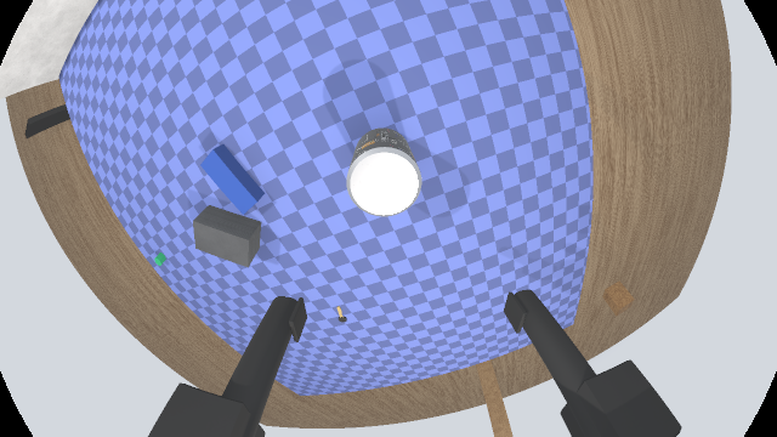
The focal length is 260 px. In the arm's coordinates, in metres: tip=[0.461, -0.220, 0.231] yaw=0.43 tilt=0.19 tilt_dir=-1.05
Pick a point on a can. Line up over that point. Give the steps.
Can: pixel (384, 174)
Spot straight below the gripper: (391, 175)
Error right in the picture ≈ -0.007 m
Error up in the picture ≈ 0.001 m
Picture right, in the arm's axes = (cos(yaw), sin(yaw)) = (cos(0.43), sin(0.43)) = (0.909, 0.417)
Picture up, in the arm's axes = (-sin(yaw), cos(yaw)) = (-0.417, 0.909)
Move = error right × picture right + error up × picture up = -0.007 × (0.909, 0.417) + 0.001 × (-0.417, 0.909) = (-0.007, -0.002) m
Target = tip + move = (0.461, -0.220) + (-0.007, -0.002) = (0.454, -0.222) m
Length of the move = √((-0.007)² + (-0.002)²) = 0.007 m
Lined up before moving (within 0.02 m)? 0.007 < 0.02, so yes
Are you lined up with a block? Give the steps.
Block: pixel (232, 179)
Spot straight below the gripper: (391, 175)
Error right in the picture ≈ -0.221 m
Error up in the picture ≈ -0.025 m
Picture right, in the arm's axes = (cos(yaw), sin(yaw)) = (cos(0.43), sin(0.43)) = (0.909, 0.417)
Picture up, in the arm's axes = (-sin(yaw), cos(yaw)) = (-0.417, 0.909)
Move = error right × picture right + error up × picture up = -0.221 × (0.909, 0.417) + (-0.025) × (-0.417, 0.909) = (-0.190, -0.115) m
Target = tip + move = (0.461, -0.220) + (-0.190, -0.115) = (0.271, -0.335) m
Length of the move = √((-0.190)² + (-0.115)²) = 0.222 m
Lined up (within 0.02 m)? 0.222 ≥ 0.02, so no
